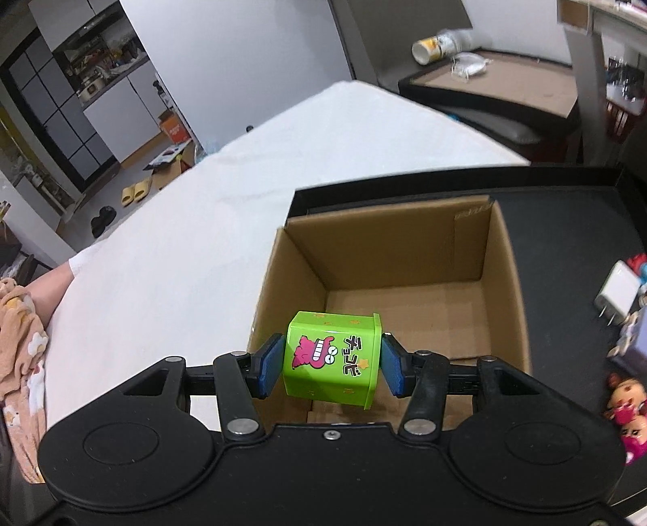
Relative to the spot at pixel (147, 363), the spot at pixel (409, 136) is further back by 10 cm.
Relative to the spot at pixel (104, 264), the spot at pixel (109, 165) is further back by 190 cm.
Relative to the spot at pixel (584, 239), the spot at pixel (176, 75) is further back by 83 cm.
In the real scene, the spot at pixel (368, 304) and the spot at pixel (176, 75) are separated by 145 cm, point to point.
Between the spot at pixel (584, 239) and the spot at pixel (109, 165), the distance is 352 cm.
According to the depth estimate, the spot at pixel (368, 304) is 26 cm from the camera.
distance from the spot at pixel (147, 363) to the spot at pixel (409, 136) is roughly 48 cm
